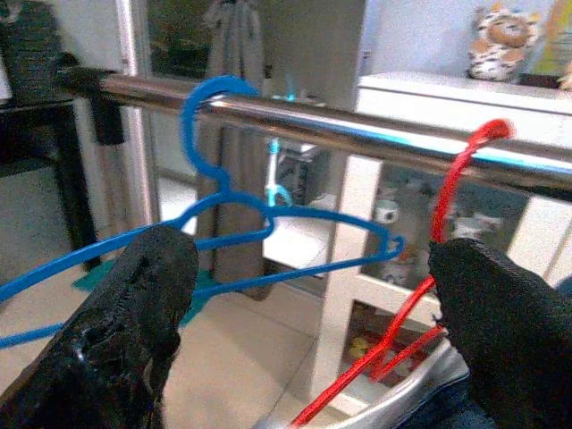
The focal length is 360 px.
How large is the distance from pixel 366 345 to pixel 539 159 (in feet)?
3.05

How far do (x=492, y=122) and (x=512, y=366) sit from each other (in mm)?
119

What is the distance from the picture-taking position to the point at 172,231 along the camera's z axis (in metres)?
0.09

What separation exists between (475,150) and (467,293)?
88 millimetres

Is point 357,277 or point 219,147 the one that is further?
point 219,147

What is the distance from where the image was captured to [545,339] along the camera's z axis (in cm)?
6.3

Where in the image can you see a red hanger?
(440,219)

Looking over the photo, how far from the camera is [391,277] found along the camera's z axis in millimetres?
796

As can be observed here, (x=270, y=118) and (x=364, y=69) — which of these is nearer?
(x=270, y=118)

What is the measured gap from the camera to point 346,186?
0.72 metres

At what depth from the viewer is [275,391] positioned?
104.6cm

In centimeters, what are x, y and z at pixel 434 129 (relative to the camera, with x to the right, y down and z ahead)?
(6.8, -3.8, 16.3)

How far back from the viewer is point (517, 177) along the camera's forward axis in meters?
0.15

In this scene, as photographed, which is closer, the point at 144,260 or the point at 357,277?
the point at 144,260

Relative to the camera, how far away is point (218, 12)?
100.0 centimetres

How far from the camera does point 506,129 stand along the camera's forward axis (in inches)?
6.16

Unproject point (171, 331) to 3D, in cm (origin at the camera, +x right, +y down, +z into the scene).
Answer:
(-2.5, 2.5, 7.7)

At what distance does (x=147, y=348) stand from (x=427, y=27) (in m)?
1.02
